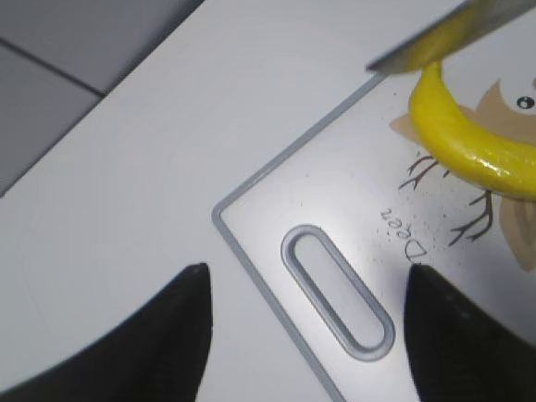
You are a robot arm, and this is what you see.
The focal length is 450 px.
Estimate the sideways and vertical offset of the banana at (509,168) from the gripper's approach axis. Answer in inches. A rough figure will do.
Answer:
right: 5 in / down: 1 in
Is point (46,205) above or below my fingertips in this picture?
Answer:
above
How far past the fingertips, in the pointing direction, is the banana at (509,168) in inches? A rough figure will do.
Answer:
approximately 7 in
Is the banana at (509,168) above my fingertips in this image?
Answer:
yes
